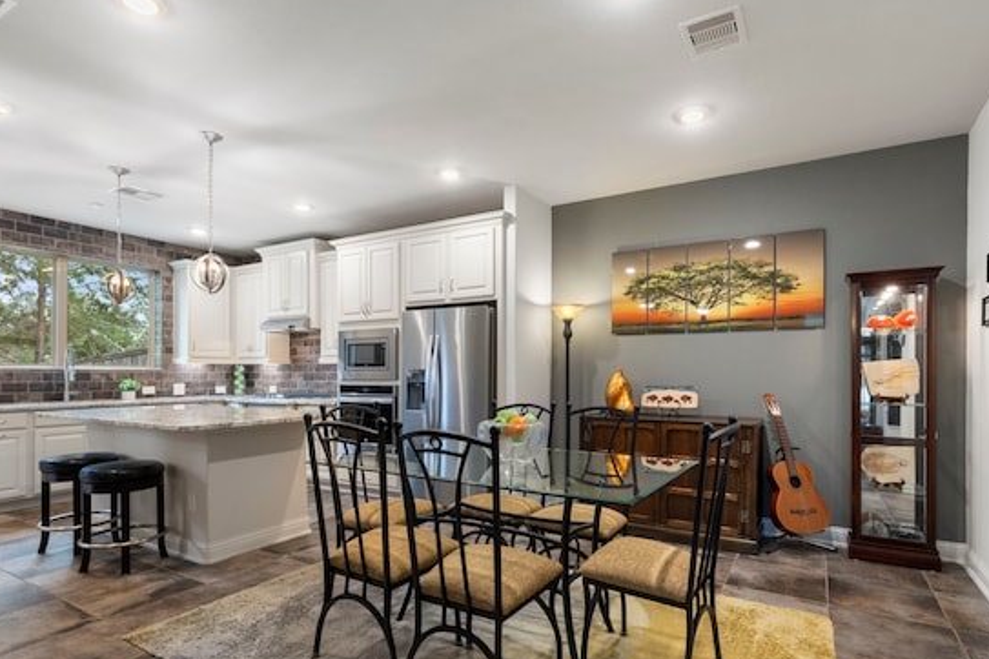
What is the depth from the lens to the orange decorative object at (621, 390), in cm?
431.2
